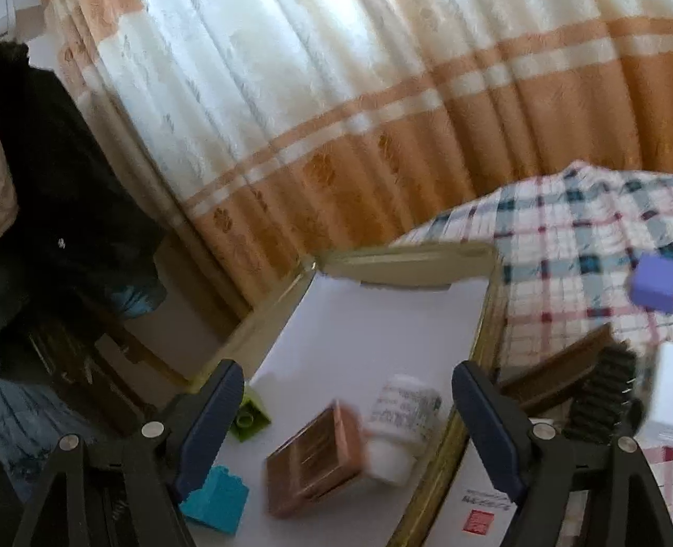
Between pixel (157, 85) and the green block near (251, 417), the one that lies farther from the camera is pixel (157, 85).
Between the copper tin near (314, 459) and pixel (259, 336), the one that lies farther from the camera is pixel (259, 336).
Between the white booklet near (474, 519) and pixel (222, 181), the one that lies farther from the camera is pixel (222, 181).
Between pixel (291, 164) and pixel (464, 392), the one that lies farther from the camera is pixel (291, 164).
Between pixel (338, 270) and pixel (140, 511), the one that lies farther from the camera is pixel (338, 270).
Taking depth into account, the green block near (251, 417) and the white booklet near (474, 519) are 16.8 centimeters apart.
A string stretched from the copper tin near (314, 459) to pixel (222, 181) would measure 86.0 centimeters.
